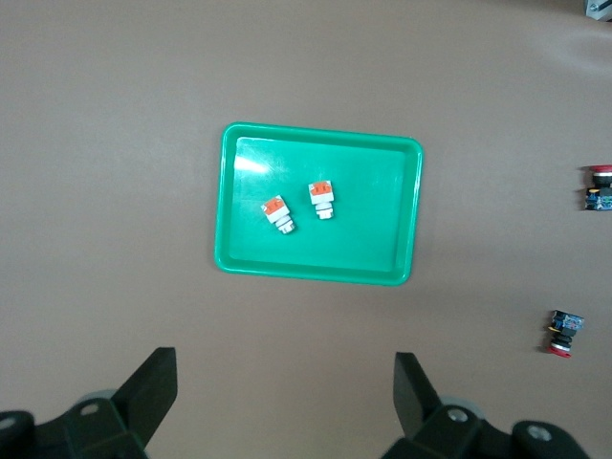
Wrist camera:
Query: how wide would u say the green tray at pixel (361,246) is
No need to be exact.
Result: Roughly 34 cm.
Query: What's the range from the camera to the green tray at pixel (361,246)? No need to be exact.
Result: Roughly 66 cm.
